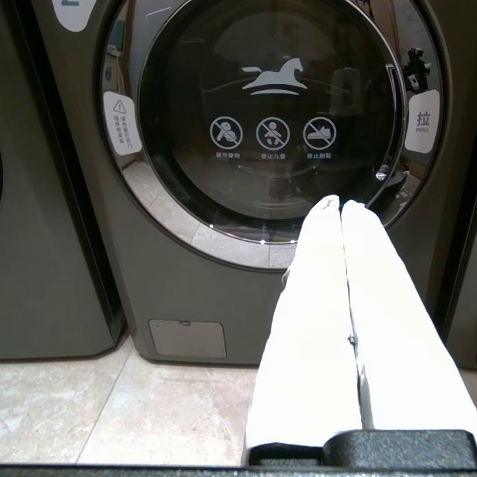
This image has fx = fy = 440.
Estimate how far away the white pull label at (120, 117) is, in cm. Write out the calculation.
Actual size ~ 9.3 cm
Edges: (115, 92), (127, 153)
Size in the image = sqrt((127 - 115)**2 + (153 - 92)**2) = 62 px
Distance = focal length * actual size / size in the image = 440 * 9.3 / 62 = 66.0 cm
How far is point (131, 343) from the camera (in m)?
1.041
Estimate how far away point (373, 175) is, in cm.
73.1
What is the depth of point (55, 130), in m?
0.728
